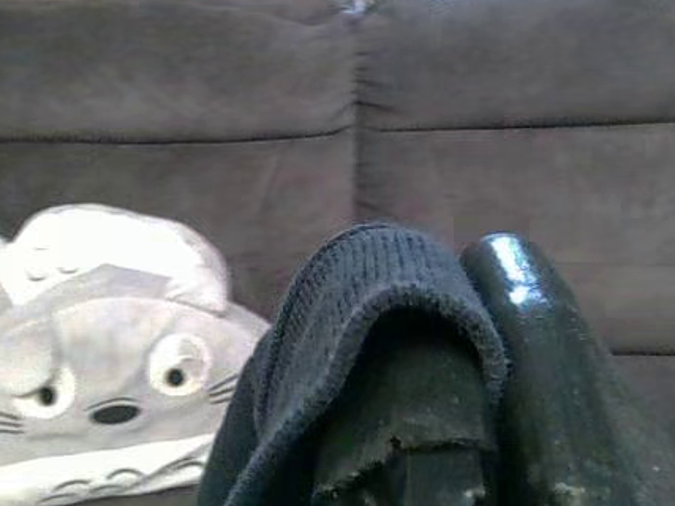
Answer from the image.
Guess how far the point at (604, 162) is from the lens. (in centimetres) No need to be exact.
80

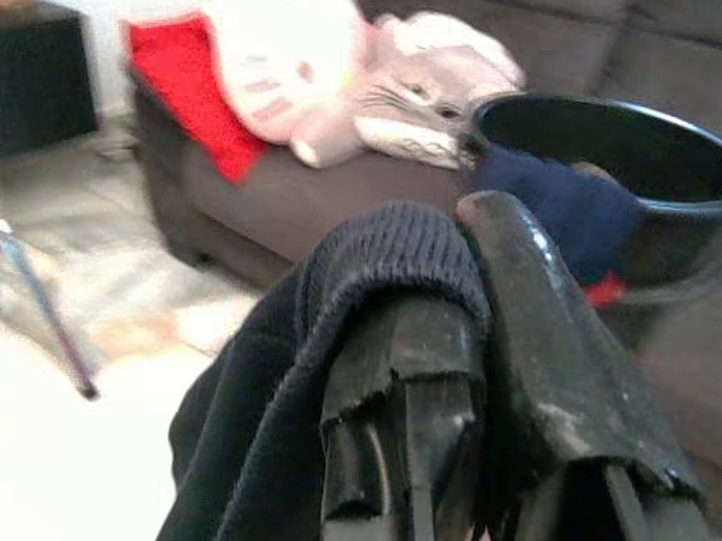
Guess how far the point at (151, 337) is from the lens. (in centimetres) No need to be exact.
128

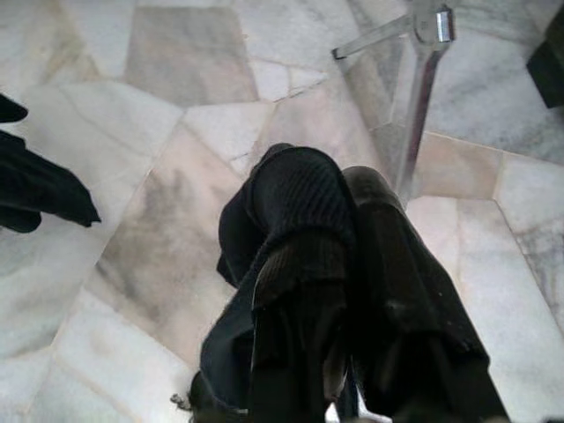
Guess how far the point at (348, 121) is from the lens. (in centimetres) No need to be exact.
76

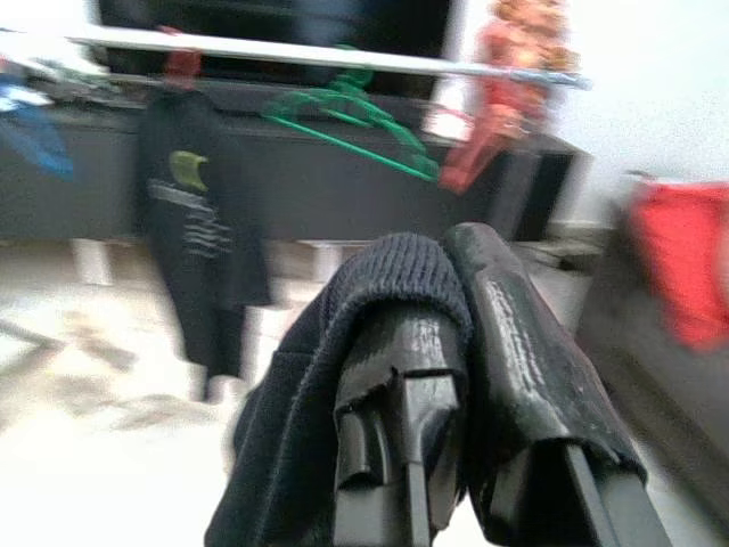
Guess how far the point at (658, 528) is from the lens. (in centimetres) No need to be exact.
7

